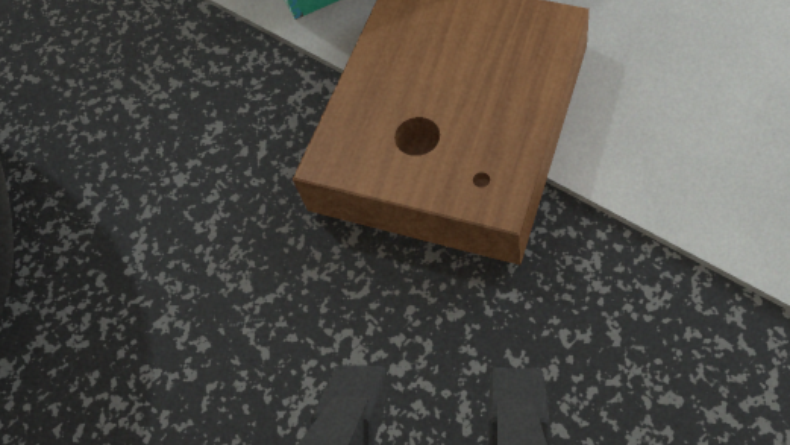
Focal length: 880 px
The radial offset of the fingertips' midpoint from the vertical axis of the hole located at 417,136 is 3.0in.
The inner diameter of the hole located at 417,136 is 0.5in.
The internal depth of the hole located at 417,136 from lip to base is 0.4in.
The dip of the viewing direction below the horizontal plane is 62°.
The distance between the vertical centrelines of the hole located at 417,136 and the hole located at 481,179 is 0.9in.
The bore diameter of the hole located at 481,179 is 0.2in.
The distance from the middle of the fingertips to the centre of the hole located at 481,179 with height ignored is 2.4in.
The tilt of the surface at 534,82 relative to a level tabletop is 0°.
